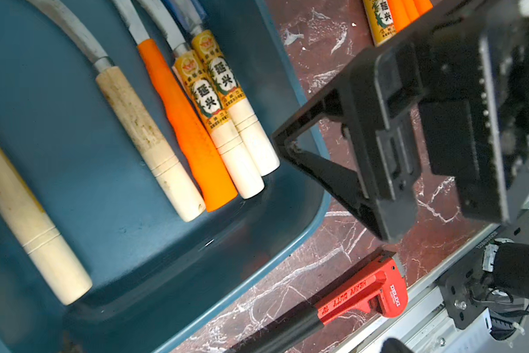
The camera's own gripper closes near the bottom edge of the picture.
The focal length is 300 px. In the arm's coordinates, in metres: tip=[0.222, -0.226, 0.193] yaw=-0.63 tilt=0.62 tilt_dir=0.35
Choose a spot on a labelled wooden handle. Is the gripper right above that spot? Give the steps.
Labelled wooden handle: at (38, 236)
Going straight down, the gripper lands at: (156, 253)
Offset right in the image ~ -0.084 m
Offset up in the image ~ 0.020 m
Image right, in the arm's axes = (cos(yaw), sin(yaw)) = (cos(-0.63), sin(-0.63)) = (0.808, -0.589)
Image up, in the arm's axes = (-sin(yaw), cos(yaw)) = (0.589, 0.808)
Move = offset right * image right + offset up * image up = -0.084 * (0.808, -0.589) + 0.020 * (0.589, 0.808) = (-0.056, 0.066) m
New position = tip + move = (0.222, -0.226) + (-0.056, 0.066) = (0.166, -0.160) m
Distance to move = sqrt((-0.056)**2 + 0.066**2) = 0.087 m
Lined up (within 0.02 m)? 0.087 >= 0.02, so no
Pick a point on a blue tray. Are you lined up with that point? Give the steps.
Blue tray: at (169, 269)
Going straight down, the gripper lands at: (156, 253)
Offset right in the image ~ 0.010 m
Offset up in the image ~ -0.014 m
Image right, in the arm's axes = (cos(yaw), sin(yaw)) = (cos(-0.63), sin(-0.63)) = (0.808, -0.589)
Image up, in the arm's axes = (-sin(yaw), cos(yaw)) = (0.589, 0.808)
Move = offset right * image right + offset up * image up = 0.010 * (0.808, -0.589) + (-0.014) * (0.589, 0.808) = (0.000, -0.017) m
New position = tip + move = (0.222, -0.226) + (0.000, -0.017) = (0.222, -0.243) m
Distance to move = sqrt(0.000**2 + (-0.017)**2) = 0.017 m
Lined up (within 0.02 m)? 0.017 < 0.02, so yes
